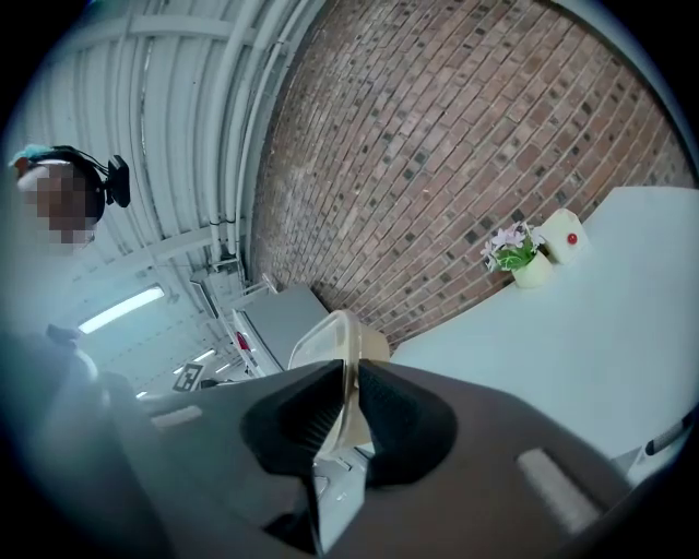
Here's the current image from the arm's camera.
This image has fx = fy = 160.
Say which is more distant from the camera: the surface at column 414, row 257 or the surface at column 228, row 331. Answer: The surface at column 228, row 331.
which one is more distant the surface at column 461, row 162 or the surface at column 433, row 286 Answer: The surface at column 433, row 286.
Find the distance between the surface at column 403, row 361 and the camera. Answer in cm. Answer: 67.7 cm.
